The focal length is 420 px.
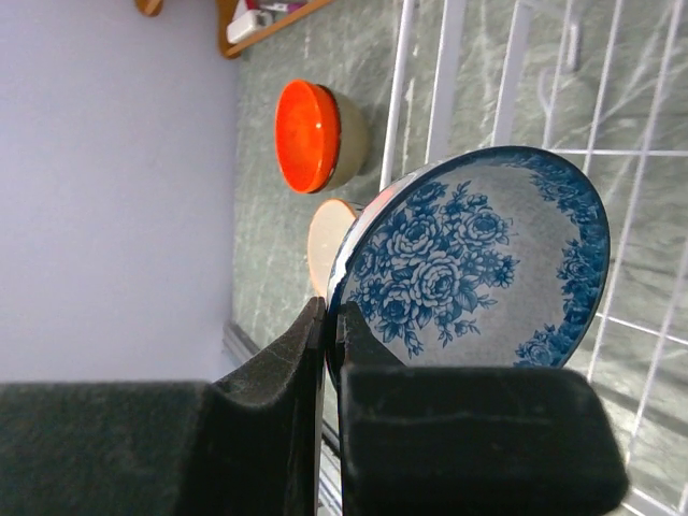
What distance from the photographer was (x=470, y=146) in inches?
13.65

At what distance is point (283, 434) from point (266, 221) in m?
0.688

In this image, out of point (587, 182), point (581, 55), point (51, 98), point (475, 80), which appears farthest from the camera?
point (51, 98)

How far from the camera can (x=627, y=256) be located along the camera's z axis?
25.3 centimetres

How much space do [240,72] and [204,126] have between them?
12.2 centimetres

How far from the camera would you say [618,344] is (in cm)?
25.9

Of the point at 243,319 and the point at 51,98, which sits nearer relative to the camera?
the point at 51,98

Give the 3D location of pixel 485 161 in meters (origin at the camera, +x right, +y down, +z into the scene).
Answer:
(0.048, -0.033, 0.150)

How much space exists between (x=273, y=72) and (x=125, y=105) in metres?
0.281

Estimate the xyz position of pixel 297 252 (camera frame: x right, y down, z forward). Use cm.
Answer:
(-8.1, -0.4, 62.4)

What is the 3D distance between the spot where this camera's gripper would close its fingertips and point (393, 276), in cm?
2.7

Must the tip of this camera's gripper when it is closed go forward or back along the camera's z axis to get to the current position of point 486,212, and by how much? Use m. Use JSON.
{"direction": "forward", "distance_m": 0.020}

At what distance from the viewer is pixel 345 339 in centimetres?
10.0

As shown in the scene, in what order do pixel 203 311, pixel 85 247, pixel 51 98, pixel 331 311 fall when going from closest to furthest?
pixel 331 311
pixel 51 98
pixel 85 247
pixel 203 311

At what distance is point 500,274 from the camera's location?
0.599ft

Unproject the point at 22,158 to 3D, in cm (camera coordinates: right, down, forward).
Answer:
(-52.8, -15.4, 66.8)

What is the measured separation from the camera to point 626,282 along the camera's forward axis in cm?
25.4

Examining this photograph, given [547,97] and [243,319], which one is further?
[243,319]

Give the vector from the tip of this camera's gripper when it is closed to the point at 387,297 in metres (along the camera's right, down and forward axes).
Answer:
(0.017, 0.000, 0.018)

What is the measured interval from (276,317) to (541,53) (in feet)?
1.776

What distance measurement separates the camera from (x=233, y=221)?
2.825 feet

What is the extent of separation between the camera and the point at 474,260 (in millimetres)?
178

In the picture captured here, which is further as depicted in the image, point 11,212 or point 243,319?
point 243,319

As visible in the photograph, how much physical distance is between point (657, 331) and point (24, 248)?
85.5 cm

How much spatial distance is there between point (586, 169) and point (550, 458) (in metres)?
0.285

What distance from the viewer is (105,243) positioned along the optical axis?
0.760 m

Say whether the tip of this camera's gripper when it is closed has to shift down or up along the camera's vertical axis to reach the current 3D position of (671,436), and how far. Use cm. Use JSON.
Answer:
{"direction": "down", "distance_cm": 8.7}
